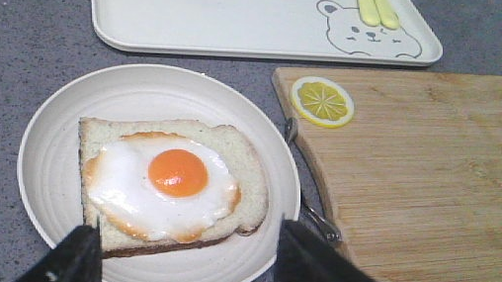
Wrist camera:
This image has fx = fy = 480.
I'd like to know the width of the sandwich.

13.4 cm

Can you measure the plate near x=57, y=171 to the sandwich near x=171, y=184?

8.2 cm

